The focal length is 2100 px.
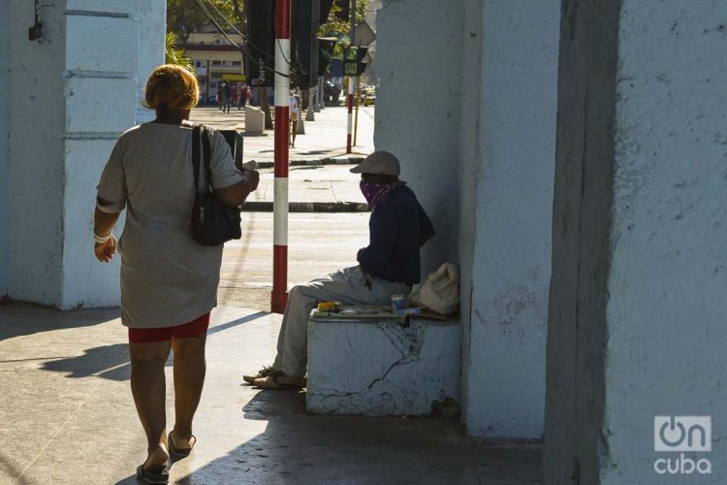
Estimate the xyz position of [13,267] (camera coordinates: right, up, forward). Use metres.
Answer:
(-2.77, -0.20, 16.61)

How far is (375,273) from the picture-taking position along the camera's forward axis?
12.0 m

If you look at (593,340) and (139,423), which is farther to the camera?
(139,423)

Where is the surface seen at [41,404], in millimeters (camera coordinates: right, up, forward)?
(-1721, -867, 11226)

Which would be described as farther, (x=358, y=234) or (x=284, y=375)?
(x=358, y=234)

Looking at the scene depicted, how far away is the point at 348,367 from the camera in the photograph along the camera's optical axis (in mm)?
11191

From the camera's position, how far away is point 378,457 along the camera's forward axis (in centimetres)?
992

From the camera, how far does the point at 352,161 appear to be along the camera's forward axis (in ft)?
167

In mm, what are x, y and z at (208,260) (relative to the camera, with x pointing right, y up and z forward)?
(-669, -78, 9099)

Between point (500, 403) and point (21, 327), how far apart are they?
5.35 metres

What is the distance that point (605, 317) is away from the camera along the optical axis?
15.5ft

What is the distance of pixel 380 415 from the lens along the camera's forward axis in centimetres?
1121

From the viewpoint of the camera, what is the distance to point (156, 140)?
8.90 m

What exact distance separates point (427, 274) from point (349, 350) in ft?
5.67

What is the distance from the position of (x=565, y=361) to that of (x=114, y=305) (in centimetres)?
1118

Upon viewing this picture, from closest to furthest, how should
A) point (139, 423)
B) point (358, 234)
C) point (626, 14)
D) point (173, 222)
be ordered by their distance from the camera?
point (626, 14) → point (173, 222) → point (139, 423) → point (358, 234)

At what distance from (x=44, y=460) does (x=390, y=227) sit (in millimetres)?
2973

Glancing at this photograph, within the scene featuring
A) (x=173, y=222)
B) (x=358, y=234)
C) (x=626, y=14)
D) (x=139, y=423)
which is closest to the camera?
(x=626, y=14)

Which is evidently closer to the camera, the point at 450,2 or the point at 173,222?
the point at 173,222

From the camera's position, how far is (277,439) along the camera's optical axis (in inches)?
409

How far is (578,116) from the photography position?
5.26 metres

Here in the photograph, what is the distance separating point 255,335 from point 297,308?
316cm

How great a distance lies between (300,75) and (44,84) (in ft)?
7.07
